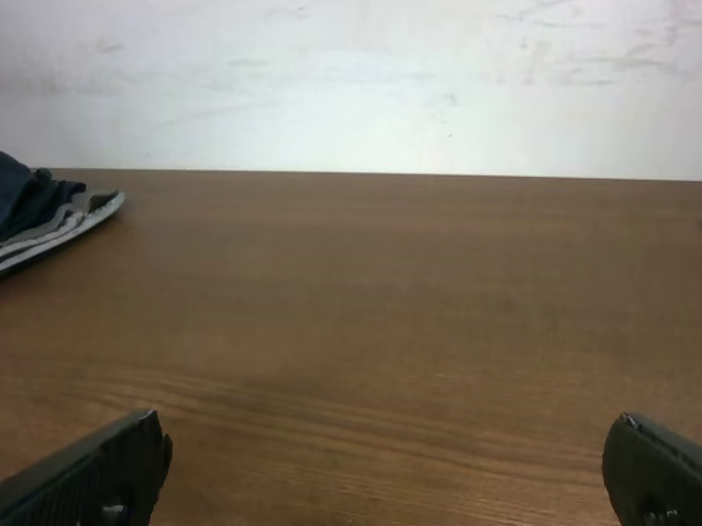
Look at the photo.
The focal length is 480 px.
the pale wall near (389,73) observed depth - 569 millimetres
